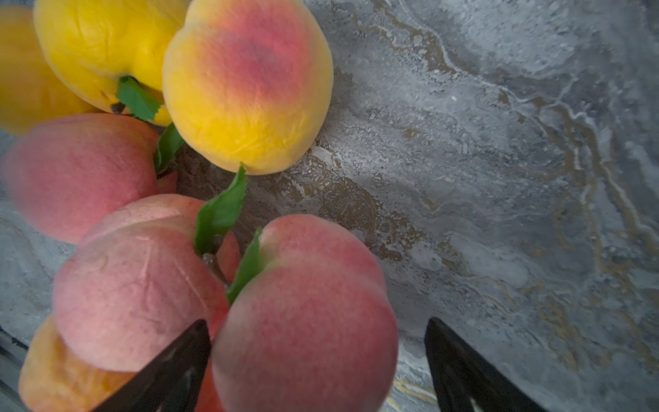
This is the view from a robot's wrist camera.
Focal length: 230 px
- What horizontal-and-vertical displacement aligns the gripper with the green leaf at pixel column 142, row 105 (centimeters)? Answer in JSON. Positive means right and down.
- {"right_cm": -8.9, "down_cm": -7.7}
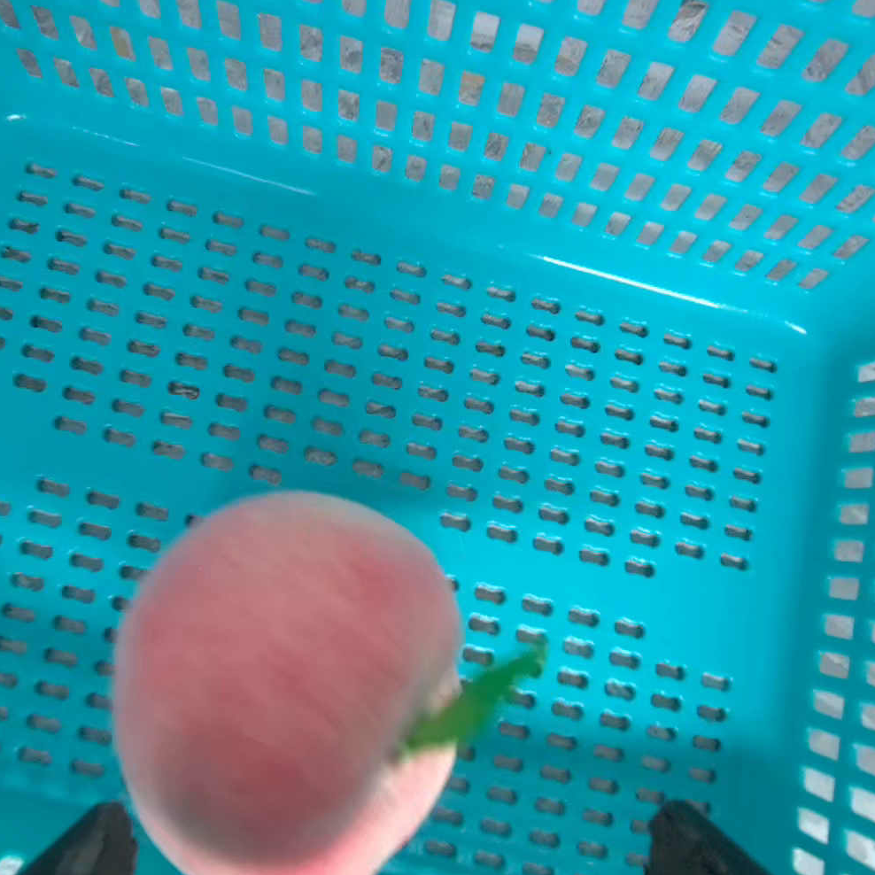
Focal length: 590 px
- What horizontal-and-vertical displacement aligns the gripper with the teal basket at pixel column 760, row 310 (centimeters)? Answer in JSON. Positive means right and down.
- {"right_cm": 11.9, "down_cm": -5.3}
